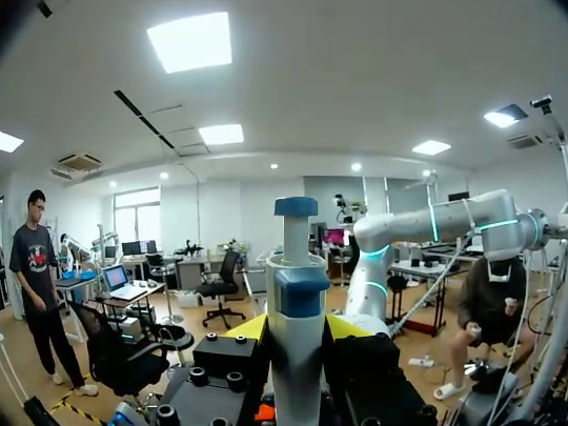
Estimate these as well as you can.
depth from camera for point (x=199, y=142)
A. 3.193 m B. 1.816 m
A. 3.193 m
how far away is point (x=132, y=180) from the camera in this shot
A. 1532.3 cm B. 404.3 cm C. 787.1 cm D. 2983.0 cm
B. 404.3 cm
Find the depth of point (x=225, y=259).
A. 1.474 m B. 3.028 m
B. 3.028 m
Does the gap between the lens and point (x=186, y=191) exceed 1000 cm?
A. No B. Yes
A. No
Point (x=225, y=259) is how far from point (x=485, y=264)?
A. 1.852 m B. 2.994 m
B. 2.994 m
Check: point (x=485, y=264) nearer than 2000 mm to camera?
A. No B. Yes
B. Yes
